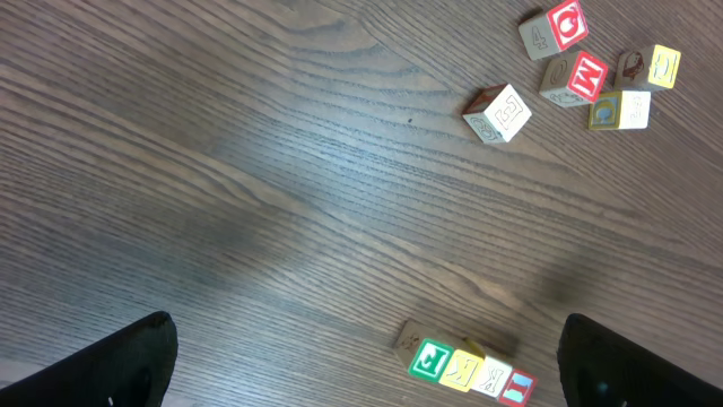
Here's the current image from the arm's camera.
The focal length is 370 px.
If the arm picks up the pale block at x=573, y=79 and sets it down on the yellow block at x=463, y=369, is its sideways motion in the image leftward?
yes

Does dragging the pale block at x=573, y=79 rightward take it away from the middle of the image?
yes

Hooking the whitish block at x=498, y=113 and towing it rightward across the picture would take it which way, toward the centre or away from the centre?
away from the centre

